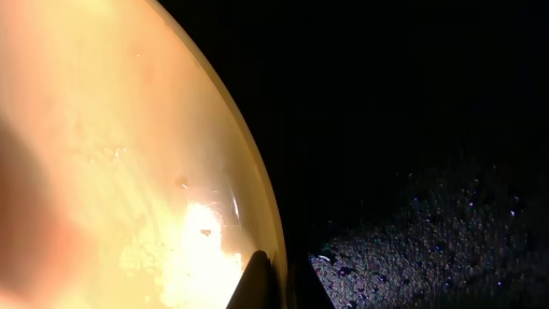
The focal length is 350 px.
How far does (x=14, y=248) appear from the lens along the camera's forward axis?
0.111m

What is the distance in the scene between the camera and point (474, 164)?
90 millimetres

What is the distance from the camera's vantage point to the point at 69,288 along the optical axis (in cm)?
11.2

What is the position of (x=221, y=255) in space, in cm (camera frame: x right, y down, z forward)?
(-1.5, 2.9, 9.9)

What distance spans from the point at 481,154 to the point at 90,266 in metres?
0.118

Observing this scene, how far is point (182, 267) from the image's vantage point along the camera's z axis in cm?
10.3

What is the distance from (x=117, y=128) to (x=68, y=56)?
0.023m

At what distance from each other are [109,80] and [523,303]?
0.426 feet

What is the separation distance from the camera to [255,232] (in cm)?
9.5

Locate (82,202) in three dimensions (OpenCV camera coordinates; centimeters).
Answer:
(-5.8, 1.5, 10.4)

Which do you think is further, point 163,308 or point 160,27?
point 163,308

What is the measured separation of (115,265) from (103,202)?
0.021 meters

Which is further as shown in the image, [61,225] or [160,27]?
[61,225]

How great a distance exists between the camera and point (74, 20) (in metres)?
0.089

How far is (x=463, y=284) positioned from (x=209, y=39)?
0.317ft

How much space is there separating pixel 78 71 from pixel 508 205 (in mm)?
119

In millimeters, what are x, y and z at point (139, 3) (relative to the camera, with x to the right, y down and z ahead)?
(-33, -37, 85)

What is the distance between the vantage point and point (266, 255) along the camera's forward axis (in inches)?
3.48

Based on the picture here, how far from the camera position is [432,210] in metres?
0.094

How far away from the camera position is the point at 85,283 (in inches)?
4.36
